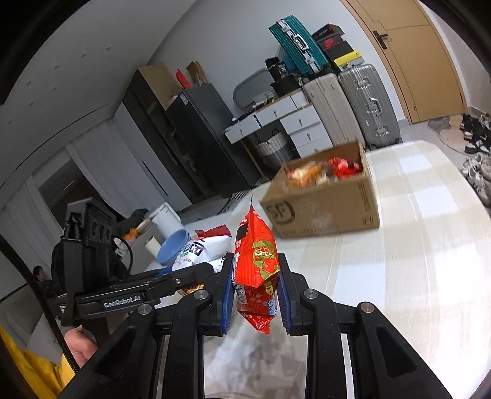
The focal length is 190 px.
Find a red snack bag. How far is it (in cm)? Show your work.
Location: (256, 266)
Edges: (233, 267), (279, 271)
Apparent span = √((279 − 233)² + (271 − 267)²) = 46 px
Real span ≈ 2.6 cm
Depth = focal length × real span / apparent span = 190 × 2.6 / 46 = 10.7 cm
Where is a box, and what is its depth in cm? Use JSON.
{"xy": [345, 204], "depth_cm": 25.1}
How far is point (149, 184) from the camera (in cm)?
314.3
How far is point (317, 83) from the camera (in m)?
1.193
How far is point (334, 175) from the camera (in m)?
0.310
